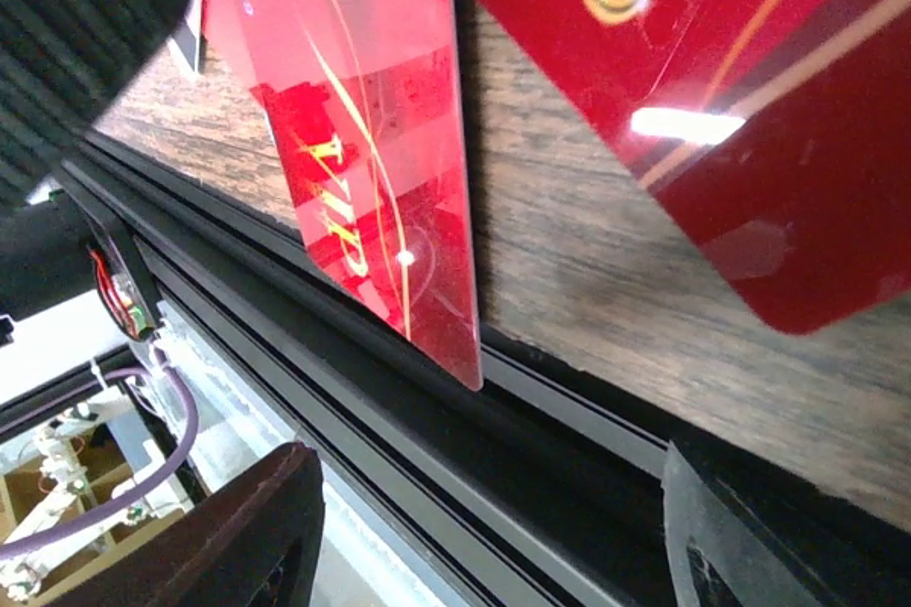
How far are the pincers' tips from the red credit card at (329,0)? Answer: 7.4 cm
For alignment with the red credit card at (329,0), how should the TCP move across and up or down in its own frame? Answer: 2.2 cm to the left, 7.0 cm up
